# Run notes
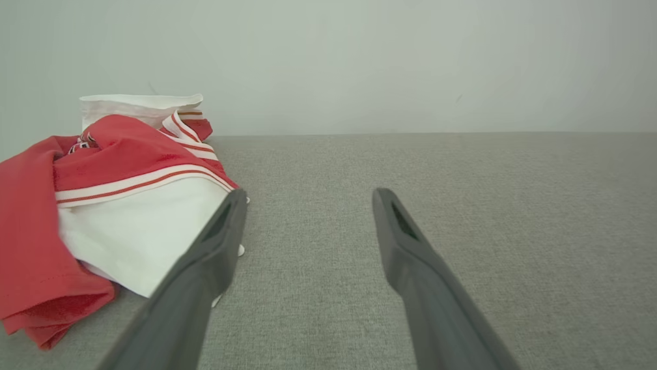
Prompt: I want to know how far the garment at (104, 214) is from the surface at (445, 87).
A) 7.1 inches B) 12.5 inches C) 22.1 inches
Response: C

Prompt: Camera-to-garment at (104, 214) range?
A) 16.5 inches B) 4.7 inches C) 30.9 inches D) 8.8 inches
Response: D

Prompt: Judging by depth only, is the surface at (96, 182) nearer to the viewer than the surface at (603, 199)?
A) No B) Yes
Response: B

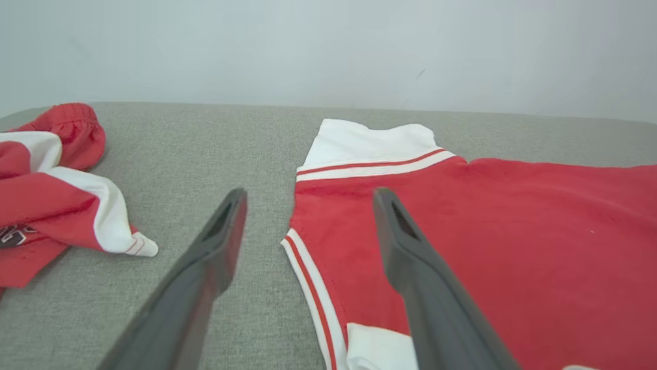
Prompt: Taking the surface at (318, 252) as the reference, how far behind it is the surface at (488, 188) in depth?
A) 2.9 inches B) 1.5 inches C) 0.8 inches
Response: A

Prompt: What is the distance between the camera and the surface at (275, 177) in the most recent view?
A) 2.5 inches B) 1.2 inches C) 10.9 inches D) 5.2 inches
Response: C

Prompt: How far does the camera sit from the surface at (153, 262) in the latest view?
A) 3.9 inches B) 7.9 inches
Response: B

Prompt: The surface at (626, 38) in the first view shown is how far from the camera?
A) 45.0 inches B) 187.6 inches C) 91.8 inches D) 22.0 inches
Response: D

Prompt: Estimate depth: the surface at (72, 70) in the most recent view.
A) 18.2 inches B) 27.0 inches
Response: A

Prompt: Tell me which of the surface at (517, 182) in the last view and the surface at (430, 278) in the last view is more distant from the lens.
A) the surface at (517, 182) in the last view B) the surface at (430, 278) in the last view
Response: A

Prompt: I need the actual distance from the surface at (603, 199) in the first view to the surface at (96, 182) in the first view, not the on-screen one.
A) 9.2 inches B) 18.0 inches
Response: B

